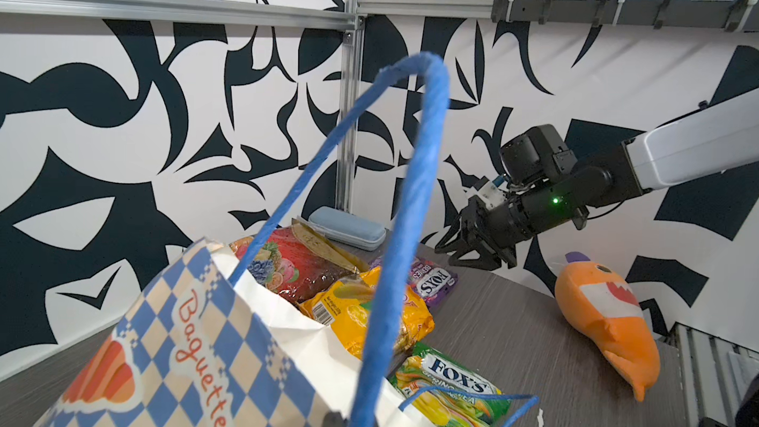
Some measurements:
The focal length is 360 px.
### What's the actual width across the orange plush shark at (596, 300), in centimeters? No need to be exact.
8 centimeters

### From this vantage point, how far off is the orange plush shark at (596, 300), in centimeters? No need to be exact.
55 centimeters

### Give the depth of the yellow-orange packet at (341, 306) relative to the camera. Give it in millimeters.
517 millimeters

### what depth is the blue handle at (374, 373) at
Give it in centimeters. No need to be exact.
7 centimeters

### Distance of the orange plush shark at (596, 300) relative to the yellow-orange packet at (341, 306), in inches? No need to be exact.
15 inches

